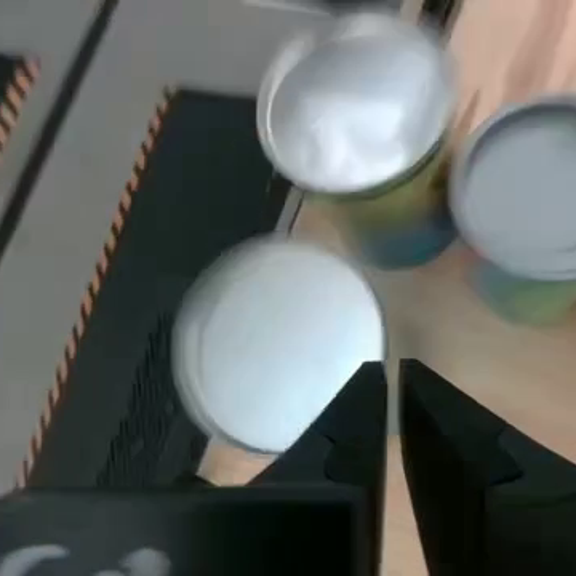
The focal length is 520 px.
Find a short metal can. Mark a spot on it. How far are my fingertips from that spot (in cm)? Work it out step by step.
Where the fingertips would meet: at (389, 383), depth ≈ 11.0 cm
Short metal can: at (356, 98), depth ≈ 16.0 cm
Ahead = object depth - fingertip depth = 16.0 - 11.0 = 5.0 cm
Right of the fingertips ≈ -0.5 cm
Down from the fingertips ≈ -7.9 cm
Distance = sqrt(ahead^2 + right^2 + down^2) = sqrt(5.0^2 + (-0.5)^2 + (-7.9)^2) = 9.4 cm
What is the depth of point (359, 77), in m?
0.161
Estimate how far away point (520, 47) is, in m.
0.255
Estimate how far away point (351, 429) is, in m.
0.073
